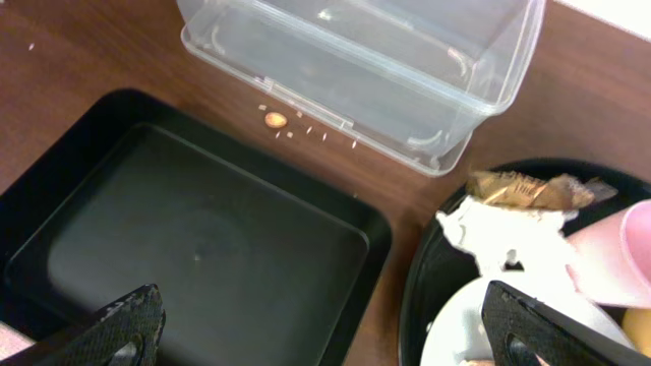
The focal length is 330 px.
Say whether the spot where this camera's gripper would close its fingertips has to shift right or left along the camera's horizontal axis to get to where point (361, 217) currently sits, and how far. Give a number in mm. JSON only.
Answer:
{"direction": "right", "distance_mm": 30}

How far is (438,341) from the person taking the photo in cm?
24.7

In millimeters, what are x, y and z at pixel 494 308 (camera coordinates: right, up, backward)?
(46, -34, -90)

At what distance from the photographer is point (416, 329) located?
0.259 meters

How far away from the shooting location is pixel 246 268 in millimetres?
272

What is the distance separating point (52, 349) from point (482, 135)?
0.378 meters

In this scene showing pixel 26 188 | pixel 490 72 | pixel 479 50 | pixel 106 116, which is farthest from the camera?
pixel 479 50

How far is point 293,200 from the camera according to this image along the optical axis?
0.979ft

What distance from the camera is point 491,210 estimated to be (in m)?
0.287

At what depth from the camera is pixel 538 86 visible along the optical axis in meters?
0.396

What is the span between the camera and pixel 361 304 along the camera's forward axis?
0.824 feet

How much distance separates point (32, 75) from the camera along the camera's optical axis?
0.322 metres

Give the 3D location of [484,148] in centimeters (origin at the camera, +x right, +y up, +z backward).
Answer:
(16.8, 3.7, -35.0)

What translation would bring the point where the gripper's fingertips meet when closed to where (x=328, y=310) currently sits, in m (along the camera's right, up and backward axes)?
(0.002, -0.069, -0.171)

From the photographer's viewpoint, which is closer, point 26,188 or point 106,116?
point 26,188

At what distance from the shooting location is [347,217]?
28.8cm

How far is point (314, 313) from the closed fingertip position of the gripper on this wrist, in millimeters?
183

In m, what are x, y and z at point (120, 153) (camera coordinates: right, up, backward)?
(-0.188, 0.028, -0.299)

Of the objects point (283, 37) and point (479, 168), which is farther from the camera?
point (479, 168)

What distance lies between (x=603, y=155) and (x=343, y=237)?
1.030ft

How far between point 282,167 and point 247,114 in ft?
0.295

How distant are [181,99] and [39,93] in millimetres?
132

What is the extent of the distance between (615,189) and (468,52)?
21.3 cm

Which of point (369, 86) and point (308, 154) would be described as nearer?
point (369, 86)

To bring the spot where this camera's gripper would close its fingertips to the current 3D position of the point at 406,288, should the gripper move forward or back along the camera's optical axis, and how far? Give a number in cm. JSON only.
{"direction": "forward", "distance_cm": 17.2}

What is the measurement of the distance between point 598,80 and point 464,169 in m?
0.245

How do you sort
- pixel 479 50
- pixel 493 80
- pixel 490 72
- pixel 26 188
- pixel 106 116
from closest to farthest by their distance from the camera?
pixel 26 188 < pixel 106 116 < pixel 493 80 < pixel 490 72 < pixel 479 50
